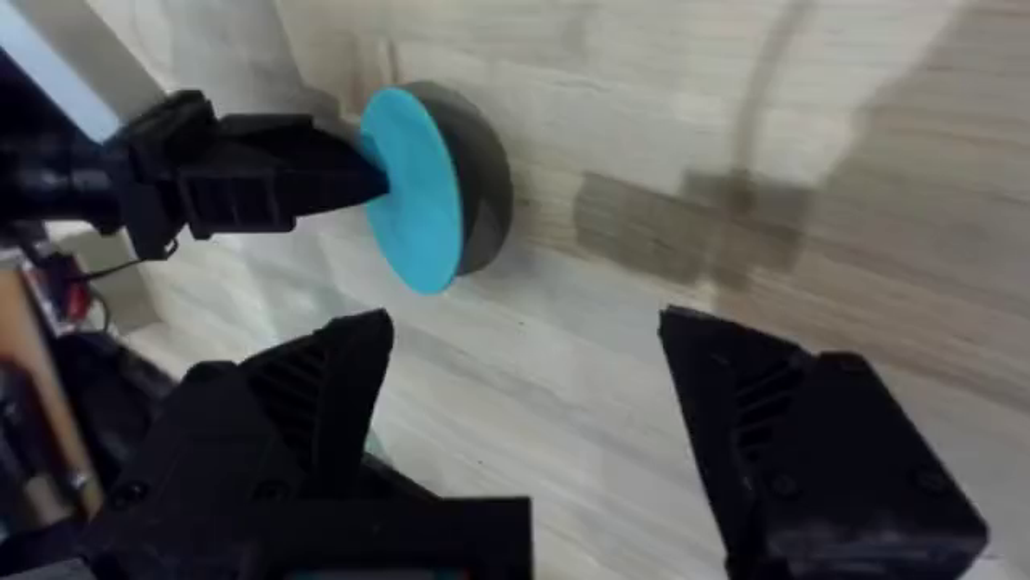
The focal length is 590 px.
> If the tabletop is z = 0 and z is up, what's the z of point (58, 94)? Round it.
Roughly 13 cm.
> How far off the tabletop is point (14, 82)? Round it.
Roughly 14 cm.
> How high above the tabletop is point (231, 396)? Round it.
Roughly 21 cm.
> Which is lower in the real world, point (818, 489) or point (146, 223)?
Point (146, 223).
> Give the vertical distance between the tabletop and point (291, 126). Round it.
Roughly 3 cm.
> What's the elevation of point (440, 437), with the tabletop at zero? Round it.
Roughly 0 cm.
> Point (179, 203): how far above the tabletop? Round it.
Roughly 11 cm.
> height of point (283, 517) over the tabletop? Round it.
Roughly 22 cm.
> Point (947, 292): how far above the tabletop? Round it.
Roughly 0 cm.
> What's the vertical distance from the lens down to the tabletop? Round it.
Roughly 25 cm.
